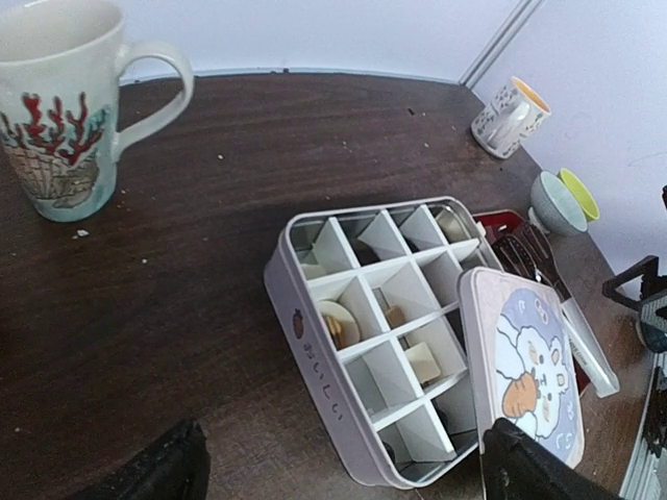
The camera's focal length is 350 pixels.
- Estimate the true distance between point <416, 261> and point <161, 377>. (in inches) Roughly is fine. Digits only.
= 8
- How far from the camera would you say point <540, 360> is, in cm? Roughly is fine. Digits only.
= 24
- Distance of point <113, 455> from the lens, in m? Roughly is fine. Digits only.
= 0.15
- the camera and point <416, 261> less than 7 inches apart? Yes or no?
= No
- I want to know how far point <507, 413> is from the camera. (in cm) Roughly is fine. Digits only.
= 19
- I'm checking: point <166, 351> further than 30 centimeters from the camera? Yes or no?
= No
